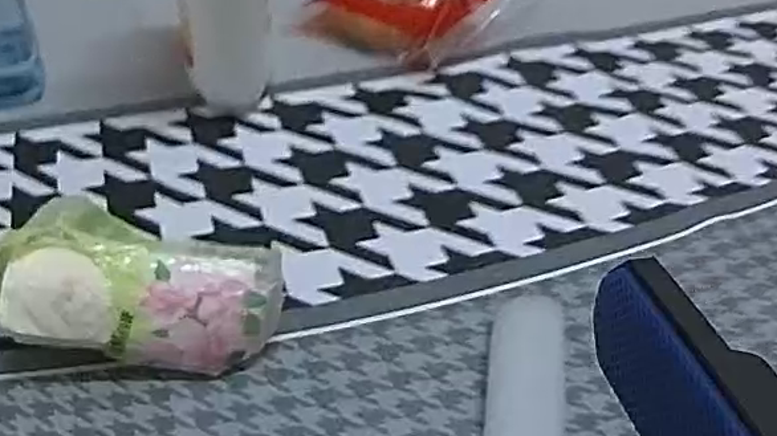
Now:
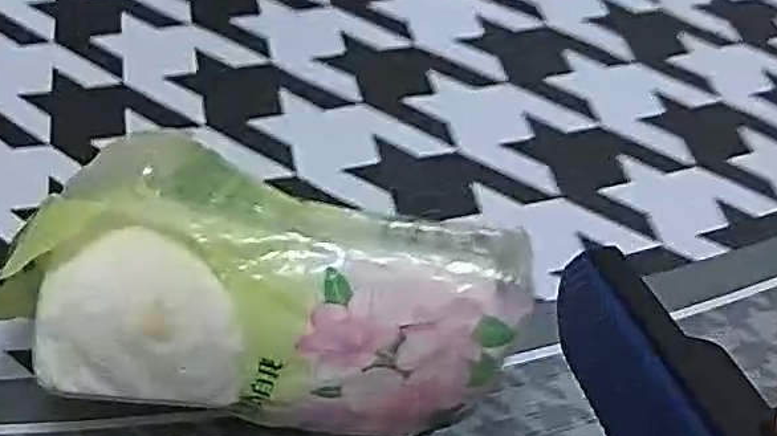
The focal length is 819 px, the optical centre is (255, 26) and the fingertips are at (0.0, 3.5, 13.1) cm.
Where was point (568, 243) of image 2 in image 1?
[331, 274]
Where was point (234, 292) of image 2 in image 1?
[107, 274]
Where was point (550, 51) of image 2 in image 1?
[337, 163]
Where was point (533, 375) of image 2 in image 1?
[301, 344]
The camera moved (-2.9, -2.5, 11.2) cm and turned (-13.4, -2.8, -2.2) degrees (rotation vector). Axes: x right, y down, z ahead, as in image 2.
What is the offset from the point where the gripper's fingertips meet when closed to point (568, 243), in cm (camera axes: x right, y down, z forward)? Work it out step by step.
Same point in image 1: (331, 274)
Lens distortion: too large to triangulate
Depth ≈ 15.6 cm
Right of the camera ≈ 6.5 cm
Down from the camera ≈ 4.5 cm
From the fingertips = (right, down, depth) - fingertips = (6.5, 4.5, 15.6) - (0.0, 3.5, 13.1) = (6.5, 1.0, 2.5) cm
Between the fingers? no
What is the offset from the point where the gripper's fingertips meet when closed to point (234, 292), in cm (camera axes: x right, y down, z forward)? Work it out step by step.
Same point in image 1: (107, 274)
Lens distortion: small
Without the rotation = (107, 274) rotated by (13.4, 2.8, 2.2) degrees = (148, 70)
Disparity in y = 70 - 292 = -222 px
Pixels from centre = 70 - 26 = 44 px
Depth = (focal length * move down - pixels from centre * move ahead) / disparity = (819 * (-2.5) - 44 * 11.2) / (-222) = (-2047.5 - 492.8) / (-222) = -2540.3 / (-222) = 11.4 cm
Right of the camera = (x - centre x) * depth / focal length = (234 - 255) * 11.4 / 819 = -0.3 cm
Down from the camera = (y - centre y) * depth / focal length = (292 - 26) * 11.4 / 819 = 3.7 cm
From the fingertips = (right, down, depth) - fingertips = (-0.3, 3.7, 11.4) - (0.0, 3.5, 13.1) = (-0.3, 0.2, -1.7) cm
Between the fingers? yes
